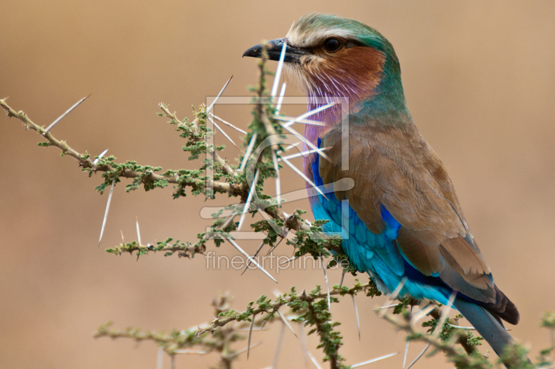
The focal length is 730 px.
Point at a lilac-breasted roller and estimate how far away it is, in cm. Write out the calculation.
Position in the image: (388, 175)
Endpoints: (302, 19), (499, 353)
Apparent span = sqrt((499 - 302)^2 + (353 - 19)^2) = 388 px
Real span ≈ 27.9 cm
Distance = focal length * real span / apparent span = 730 * 27.9 / 388 = 52.5 cm
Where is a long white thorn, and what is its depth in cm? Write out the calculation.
Position in the image: (106, 210)
Endpoints: (98, 245), (113, 178)
Apparent span = sqrt((113 - 98)^2 + (245 - 178)^2) = 69 px
Real span ≈ 4.1 cm
Distance = focal length * real span / apparent span = 730 * 4.1 / 69 = 43.4 cm
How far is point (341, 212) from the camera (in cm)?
52.8
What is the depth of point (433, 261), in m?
0.495
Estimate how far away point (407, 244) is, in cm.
50.4
